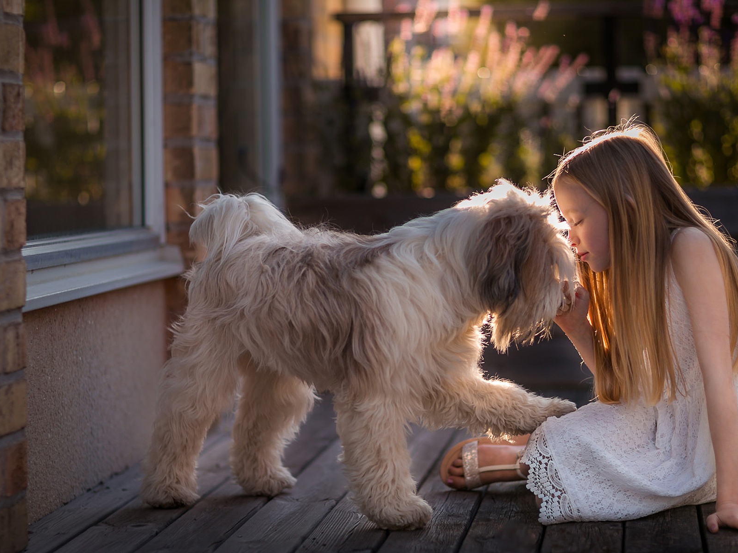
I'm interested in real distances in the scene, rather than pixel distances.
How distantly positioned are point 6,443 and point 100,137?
267 cm

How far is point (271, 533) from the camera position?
2850 millimetres

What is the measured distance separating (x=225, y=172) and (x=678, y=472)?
3.91 meters

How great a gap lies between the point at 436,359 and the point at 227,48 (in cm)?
379

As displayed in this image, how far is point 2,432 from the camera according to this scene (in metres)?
2.54

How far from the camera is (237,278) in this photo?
2868 millimetres

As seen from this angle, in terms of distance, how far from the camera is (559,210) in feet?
10.6

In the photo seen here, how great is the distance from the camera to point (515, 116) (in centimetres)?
566

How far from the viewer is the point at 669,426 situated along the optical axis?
9.63 ft

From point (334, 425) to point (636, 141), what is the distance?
2245 millimetres

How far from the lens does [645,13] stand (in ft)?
18.7

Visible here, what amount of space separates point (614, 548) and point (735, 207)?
9.99 feet

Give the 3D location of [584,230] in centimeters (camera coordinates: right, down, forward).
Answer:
(74, -16, 294)

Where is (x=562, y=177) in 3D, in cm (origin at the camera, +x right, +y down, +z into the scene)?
(66, -34, 295)

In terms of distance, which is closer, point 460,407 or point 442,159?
point 460,407

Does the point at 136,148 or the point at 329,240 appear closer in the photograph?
the point at 329,240

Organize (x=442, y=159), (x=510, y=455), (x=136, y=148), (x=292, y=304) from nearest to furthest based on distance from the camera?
1. (x=292, y=304)
2. (x=510, y=455)
3. (x=136, y=148)
4. (x=442, y=159)

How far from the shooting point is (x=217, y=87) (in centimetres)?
597

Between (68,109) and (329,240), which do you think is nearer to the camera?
(329,240)

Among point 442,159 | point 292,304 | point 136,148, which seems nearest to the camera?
point 292,304

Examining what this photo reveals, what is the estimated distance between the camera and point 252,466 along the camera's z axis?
3.25 m

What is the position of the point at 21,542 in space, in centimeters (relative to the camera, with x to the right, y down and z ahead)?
(-106, 81, 268)

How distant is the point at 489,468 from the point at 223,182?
3.38m
